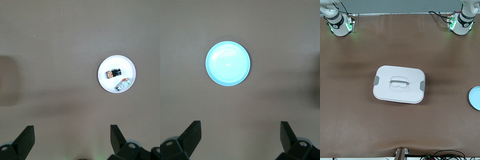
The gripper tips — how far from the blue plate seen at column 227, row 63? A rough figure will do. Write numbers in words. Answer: four hundred thirty-two millimetres
